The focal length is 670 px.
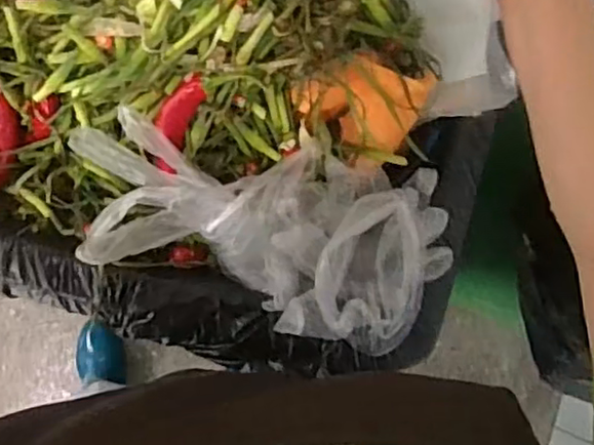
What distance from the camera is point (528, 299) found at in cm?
69.2

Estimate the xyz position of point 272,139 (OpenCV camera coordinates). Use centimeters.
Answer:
(-1.8, -5.9, 47.4)

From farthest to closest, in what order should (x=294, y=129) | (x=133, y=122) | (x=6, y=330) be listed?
(x=6, y=330), (x=294, y=129), (x=133, y=122)

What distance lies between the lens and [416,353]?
1.613 feet

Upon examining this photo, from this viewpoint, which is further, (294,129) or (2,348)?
(2,348)

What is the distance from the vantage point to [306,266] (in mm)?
486

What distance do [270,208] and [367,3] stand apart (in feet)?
0.50

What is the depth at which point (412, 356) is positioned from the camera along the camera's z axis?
0.49m

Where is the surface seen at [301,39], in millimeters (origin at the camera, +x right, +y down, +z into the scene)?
(2, -113, 410)

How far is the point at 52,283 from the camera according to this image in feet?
1.52

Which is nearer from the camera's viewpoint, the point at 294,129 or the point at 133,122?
the point at 133,122

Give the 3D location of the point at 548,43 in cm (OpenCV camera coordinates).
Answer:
(14.5, -10.4, 39.4)

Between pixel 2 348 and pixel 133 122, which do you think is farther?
pixel 2 348

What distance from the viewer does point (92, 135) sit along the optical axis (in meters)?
0.44

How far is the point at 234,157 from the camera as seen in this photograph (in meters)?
0.48

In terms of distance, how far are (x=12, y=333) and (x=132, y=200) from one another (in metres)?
1.00

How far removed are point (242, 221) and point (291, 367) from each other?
117mm

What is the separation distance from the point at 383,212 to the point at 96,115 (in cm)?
21.2

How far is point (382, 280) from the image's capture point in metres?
0.48

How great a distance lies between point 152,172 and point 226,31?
0.348ft

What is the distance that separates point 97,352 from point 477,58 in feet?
3.48

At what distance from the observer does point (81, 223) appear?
46.6cm

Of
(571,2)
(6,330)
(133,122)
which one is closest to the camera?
(571,2)
